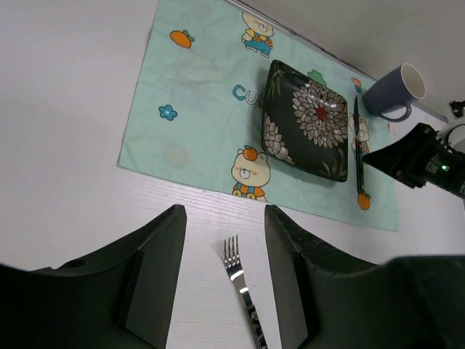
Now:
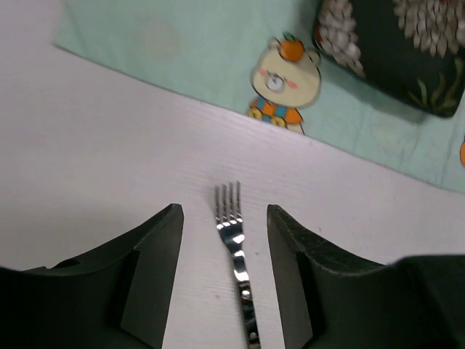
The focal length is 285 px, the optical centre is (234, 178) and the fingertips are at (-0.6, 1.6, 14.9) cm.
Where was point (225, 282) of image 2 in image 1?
[236, 313]
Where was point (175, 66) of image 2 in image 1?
[187, 170]
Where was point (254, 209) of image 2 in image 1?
[246, 255]
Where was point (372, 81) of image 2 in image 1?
[298, 166]
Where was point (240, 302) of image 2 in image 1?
[250, 323]
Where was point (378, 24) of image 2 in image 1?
[293, 135]
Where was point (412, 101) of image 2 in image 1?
[322, 174]
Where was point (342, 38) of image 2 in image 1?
[277, 145]
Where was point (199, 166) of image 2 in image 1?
[209, 228]
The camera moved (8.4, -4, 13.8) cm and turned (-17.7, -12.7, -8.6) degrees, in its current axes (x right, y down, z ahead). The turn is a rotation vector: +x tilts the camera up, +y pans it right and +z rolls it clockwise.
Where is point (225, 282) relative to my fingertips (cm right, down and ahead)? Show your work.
In image 1: (236, 313)
Lens distortion: small
Corrected for the turn = (236, 313) rotated by (17.7, 12.7, 8.6) degrees = (285, 221)
Parallax in y = 221 - 282 = -61 px
Pixels from centre = 221 - 178 = 43 px
Depth = (focal length * move down - pixels from centre * move ahead) / parallax = (285 * (-4) - 43 * 13.8) / (-61) = (-1140 - 593.4) / (-61) = -1733.4 / (-61) = 28.4 cm
Right of the camera = (x - centre x) * depth / focal length = (225 - 234) * 28.4 / 285 = -0.9 cm
Down from the camera = (y - centre y) * depth / focal length = (282 - 178) * 28.4 / 285 = 10.4 cm
From the fingertips = (right, down, depth) - fingertips = (-0.9, 10.4, 28.4) - (-0.6, 1.6, 14.9) = (-0.3, 8.8, 13.5) cm
Is that point where the fingertips would close? no
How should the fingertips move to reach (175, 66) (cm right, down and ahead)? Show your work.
In image 1: (187, 170)
Lens distortion: small
Corrected for the turn = (187, 170) rotated by (17.7, 12.7, 8.6) degrees = (259, 76)
Parallax in x = 259 - 175 = 84 px
Pixels from centre = 259 - 234 = 25 px
Depth = (focal length * move right - pixels from centre * move ahead) / parallax = (285 * 8.4 - 25 * 13.8) / 84 = (2394 - 345) / 84 = 2049 / 84 = 24.4 cm
Right of the camera = (x - centre x) * depth / focal length = (175 - 234) * 24.4 / 285 = -5.1 cm
Down from the camera = (y - centre y) * depth / focal length = (66 - 178) * 24.4 / 285 = -9.6 cm
From the fingertips = (right, down, depth) - fingertips = (-5.1, -9.6, 24.4) - (-0.6, 1.6, 14.9) = (-4.5, -11.2, 9.5) cm
Is that point where the fingertips would close? no
